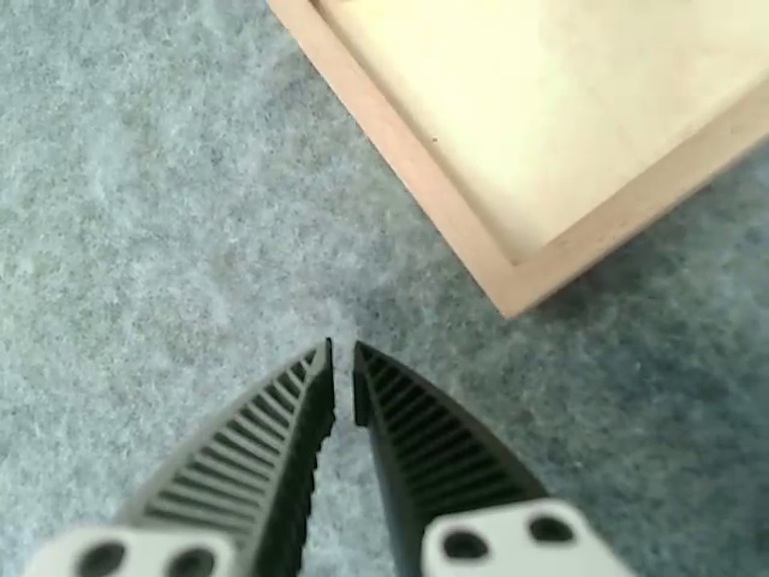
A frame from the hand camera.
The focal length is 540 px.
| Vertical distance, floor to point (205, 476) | 4.8 centimetres. |
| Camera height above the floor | 12.3 centimetres. |
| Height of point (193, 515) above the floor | 5.5 centimetres. |
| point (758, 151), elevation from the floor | 0.0 centimetres. |
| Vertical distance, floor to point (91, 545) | 6.7 centimetres. |
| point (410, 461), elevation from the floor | 3.6 centimetres. |
